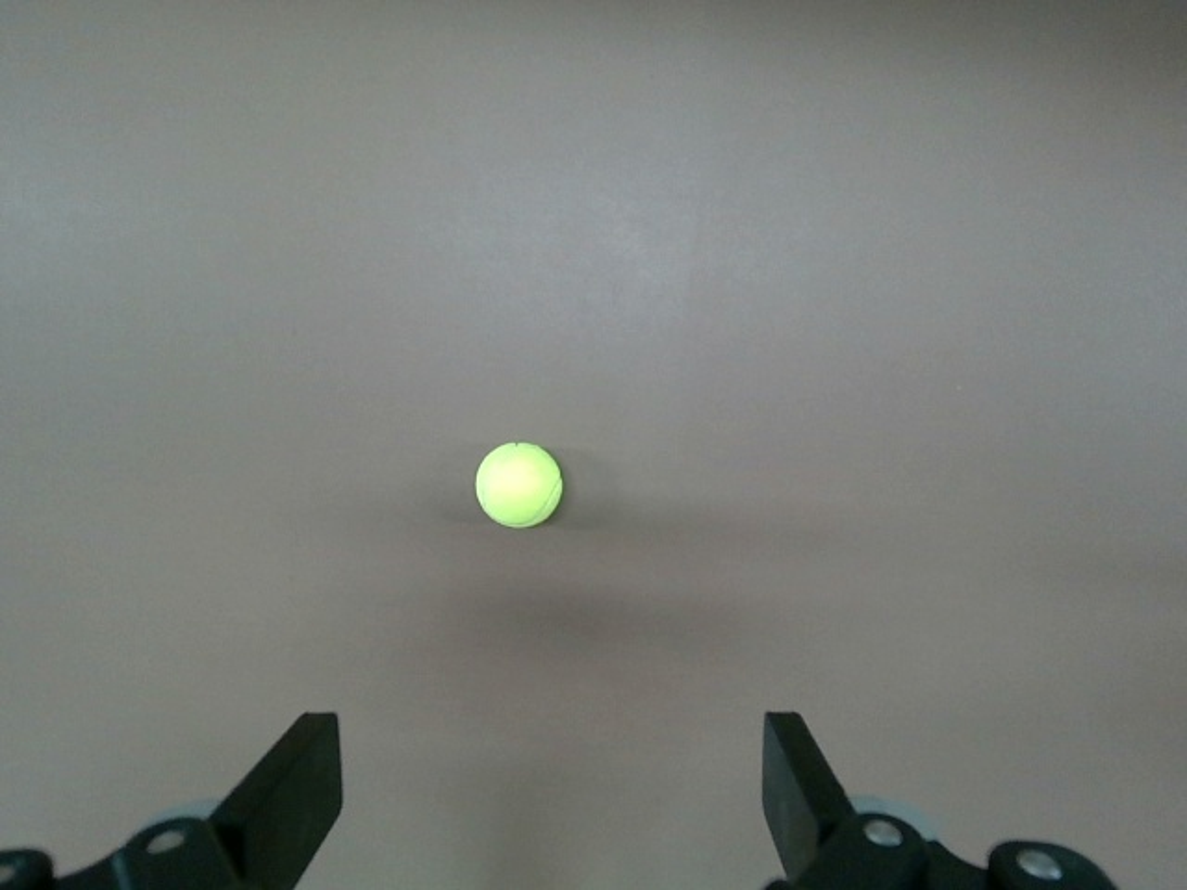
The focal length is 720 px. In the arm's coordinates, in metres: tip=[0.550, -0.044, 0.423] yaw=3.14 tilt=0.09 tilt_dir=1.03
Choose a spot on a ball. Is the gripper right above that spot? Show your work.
Ball: at (516, 484)
Spot straight below the gripper: (610, 445)
Gap right in the image ≈ -0.068 m
Gap up in the image ≈ -0.020 m
Image right, in the arm's axes = (cos(yaw), sin(yaw)) = (cos(3.14), sin(3.14)) = (-1.000, 0.002)
Image up, in the arm's axes = (-sin(yaw), cos(yaw)) = (-0.002, -1.000)
Move = gap right × image right + gap up × image up = -0.068 × (-1.000, 0.002) + (-0.020) × (-0.002, -1.000) = (0.068, 0.020) m
Target = tip + move = (0.550, -0.044) + (0.068, 0.020) = (0.618, -0.024) m
Length of the move = √(0.068² + 0.020²) = 0.071 m
Lined up (within 0.02 m)? 0.071 ≥ 0.02, so no
